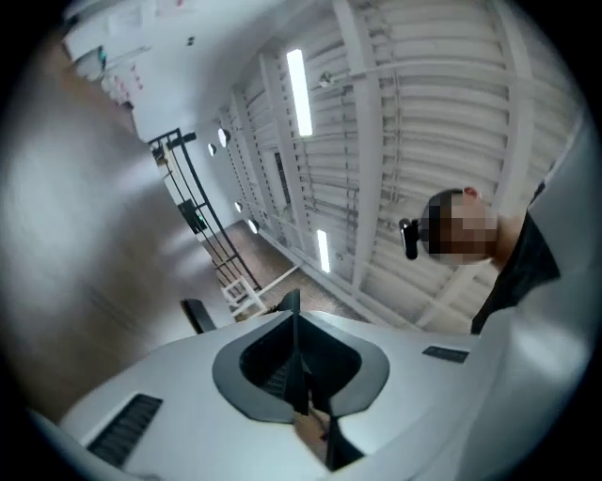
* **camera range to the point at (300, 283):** 4.26 meters
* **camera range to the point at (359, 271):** 2.80 meters
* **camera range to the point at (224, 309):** 0.51 meters
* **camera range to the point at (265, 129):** 3.24 meters
